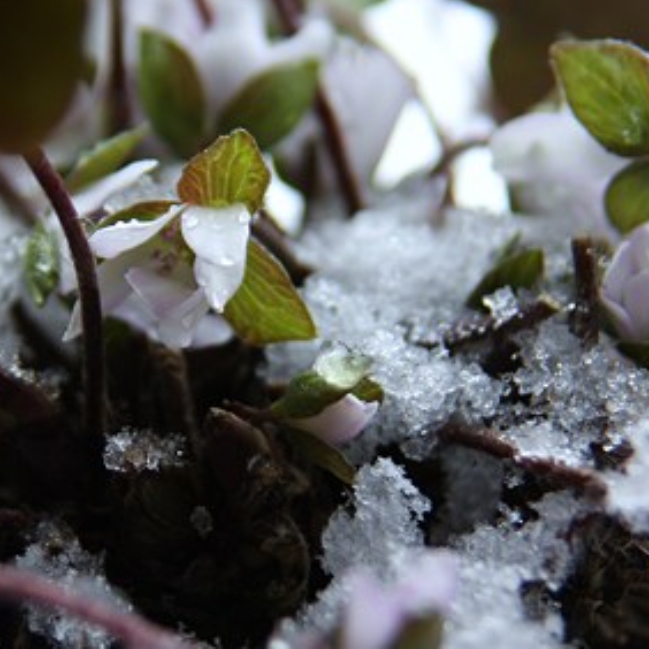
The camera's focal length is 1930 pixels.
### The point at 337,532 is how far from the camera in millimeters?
144

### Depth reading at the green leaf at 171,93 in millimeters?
174

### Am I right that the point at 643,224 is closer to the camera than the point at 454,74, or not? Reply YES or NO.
YES.

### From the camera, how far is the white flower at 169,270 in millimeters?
148

